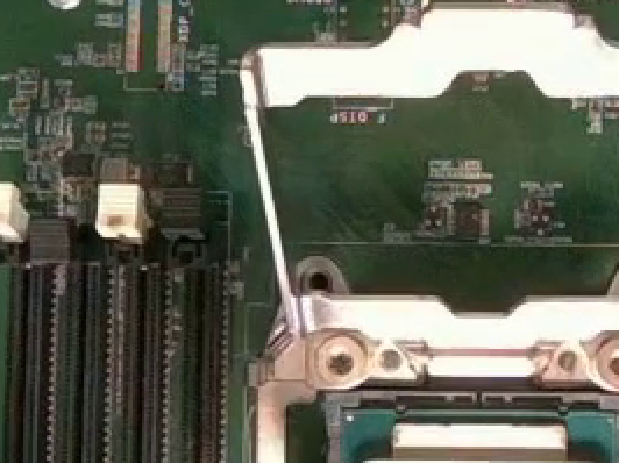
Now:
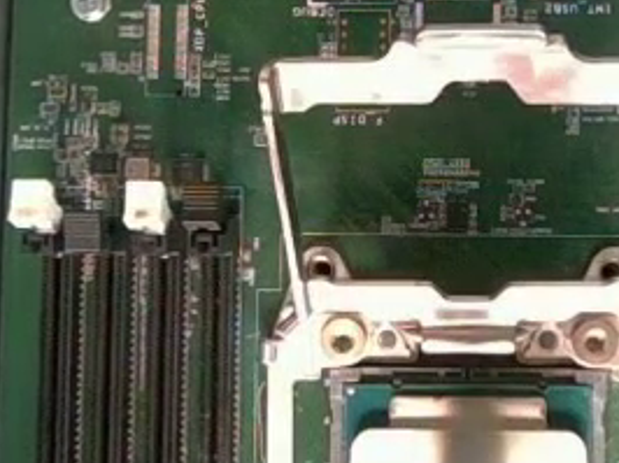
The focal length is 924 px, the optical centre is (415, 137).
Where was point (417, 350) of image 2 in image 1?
[423, 372]
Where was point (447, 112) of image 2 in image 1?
[457, 108]
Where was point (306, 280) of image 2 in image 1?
[299, 294]
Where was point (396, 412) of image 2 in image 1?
[400, 441]
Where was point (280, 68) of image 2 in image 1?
[265, 54]
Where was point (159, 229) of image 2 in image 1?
[136, 237]
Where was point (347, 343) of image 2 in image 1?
[346, 364]
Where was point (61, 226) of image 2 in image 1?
[28, 234]
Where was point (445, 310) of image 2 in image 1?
[454, 328]
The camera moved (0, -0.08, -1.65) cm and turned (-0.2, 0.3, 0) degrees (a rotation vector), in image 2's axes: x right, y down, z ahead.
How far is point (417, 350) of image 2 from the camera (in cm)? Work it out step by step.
Match in image 1: (423, 372)
Lens distortion: small
Without the rotation = (423, 372) rotated by (0.2, -0.3, 0) degrees = (418, 369)
Parallax in y = 369 - 350 = 19 px
Pixels from centre = 369 - 137 = 232 px
Depth = (focal length * move down - pixels from centre * move ahead) / parallax = (924 * (-0.08) - 232 * (-1.65)) / 19 = (-73.92 - (-382.8)) / 19 = 308.88 / 19 = 16.3 cm
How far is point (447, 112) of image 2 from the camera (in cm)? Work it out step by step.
Match in image 1: (457, 108)
Lens distortion: small
Without the rotation = (457, 108) rotated by (0.2, -0.3, 0) degrees = (452, 105)
Parallax in y = 105 - 112 = -7 px, too small to triangulate
Estimated depth ~ 17.8 cm
